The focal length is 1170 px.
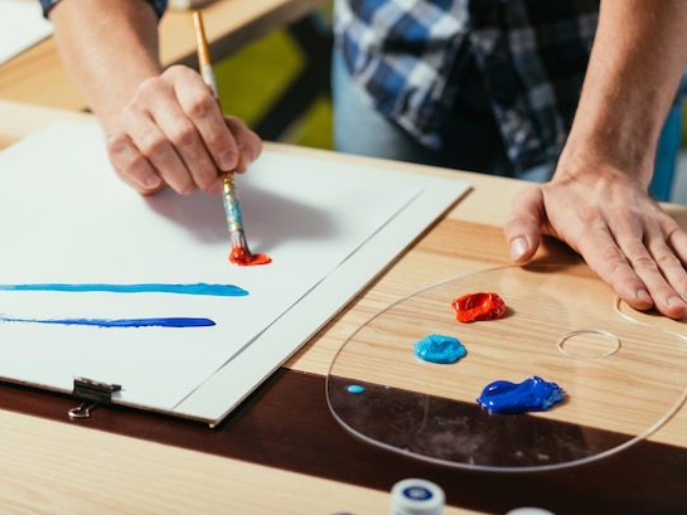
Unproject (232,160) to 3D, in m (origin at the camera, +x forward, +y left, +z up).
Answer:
(1.10, 0.10, 0.09)

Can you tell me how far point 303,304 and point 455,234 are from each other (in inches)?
7.5

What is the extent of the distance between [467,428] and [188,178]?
44 cm

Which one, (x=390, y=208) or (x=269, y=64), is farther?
(x=269, y=64)

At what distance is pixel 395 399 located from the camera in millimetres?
817

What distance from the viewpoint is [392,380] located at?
840 mm

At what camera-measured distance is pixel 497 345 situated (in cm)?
88

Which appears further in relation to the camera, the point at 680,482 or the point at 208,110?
the point at 208,110

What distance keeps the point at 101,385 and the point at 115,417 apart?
0.03 meters

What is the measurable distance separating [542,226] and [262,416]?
1.21 ft

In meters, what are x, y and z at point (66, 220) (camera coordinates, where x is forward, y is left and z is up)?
(1.10, 0.26, 0.03)

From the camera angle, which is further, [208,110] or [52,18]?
[52,18]

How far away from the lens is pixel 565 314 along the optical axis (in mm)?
923

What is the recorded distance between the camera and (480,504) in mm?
707

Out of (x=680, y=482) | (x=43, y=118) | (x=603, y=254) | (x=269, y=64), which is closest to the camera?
(x=680, y=482)

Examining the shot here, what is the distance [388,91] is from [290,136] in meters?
1.93

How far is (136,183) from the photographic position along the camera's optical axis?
1.13m

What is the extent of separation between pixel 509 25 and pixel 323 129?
2095mm

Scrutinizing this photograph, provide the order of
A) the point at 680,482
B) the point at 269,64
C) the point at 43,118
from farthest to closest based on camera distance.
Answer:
the point at 269,64, the point at 43,118, the point at 680,482

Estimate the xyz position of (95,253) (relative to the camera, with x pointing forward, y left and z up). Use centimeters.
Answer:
(103, 22, 0)

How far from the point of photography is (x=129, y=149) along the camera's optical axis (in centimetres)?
112

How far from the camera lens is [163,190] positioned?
117 centimetres

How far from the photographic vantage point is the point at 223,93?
3.66 meters
